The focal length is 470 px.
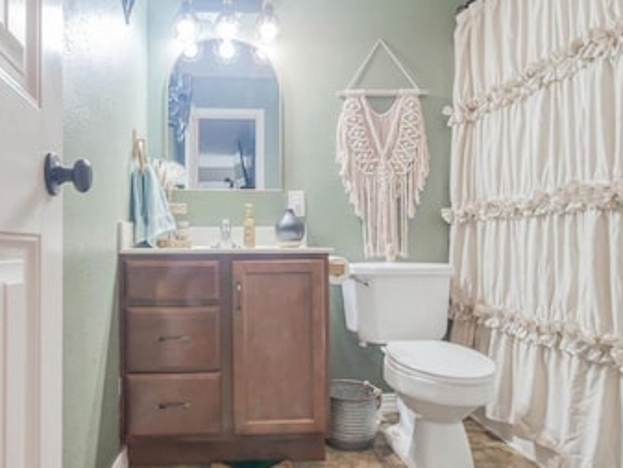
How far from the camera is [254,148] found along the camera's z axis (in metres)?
2.42

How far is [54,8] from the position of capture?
0.66m

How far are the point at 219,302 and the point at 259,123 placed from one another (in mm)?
1070

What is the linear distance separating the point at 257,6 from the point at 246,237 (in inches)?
45.8

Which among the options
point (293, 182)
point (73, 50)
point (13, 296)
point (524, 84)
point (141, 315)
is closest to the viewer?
point (13, 296)

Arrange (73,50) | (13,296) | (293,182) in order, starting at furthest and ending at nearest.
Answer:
(293,182)
(73,50)
(13,296)

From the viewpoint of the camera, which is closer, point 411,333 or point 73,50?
point 73,50

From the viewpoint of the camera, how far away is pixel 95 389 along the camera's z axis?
4.27 feet

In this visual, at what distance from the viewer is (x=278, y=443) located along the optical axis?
5.91 feet

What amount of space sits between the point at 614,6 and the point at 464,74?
0.88 m

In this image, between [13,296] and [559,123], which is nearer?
[13,296]

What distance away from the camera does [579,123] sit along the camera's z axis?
1.75 meters

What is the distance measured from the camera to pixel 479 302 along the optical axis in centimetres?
224

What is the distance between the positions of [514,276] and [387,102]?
3.56 ft

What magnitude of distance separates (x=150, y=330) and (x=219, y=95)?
4.24 feet

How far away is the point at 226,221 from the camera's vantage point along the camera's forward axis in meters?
2.32

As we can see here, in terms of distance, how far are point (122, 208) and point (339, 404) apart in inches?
47.5

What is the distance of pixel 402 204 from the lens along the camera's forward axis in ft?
8.29

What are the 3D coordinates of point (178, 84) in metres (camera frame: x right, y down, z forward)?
(-0.68, -0.73, 2.37)

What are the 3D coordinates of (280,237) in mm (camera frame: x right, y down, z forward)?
(-174, 29, 2322)

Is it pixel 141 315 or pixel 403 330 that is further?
pixel 403 330

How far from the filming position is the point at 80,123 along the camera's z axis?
1.21 m

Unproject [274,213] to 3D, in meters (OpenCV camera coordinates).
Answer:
(-0.21, -0.09, 2.41)
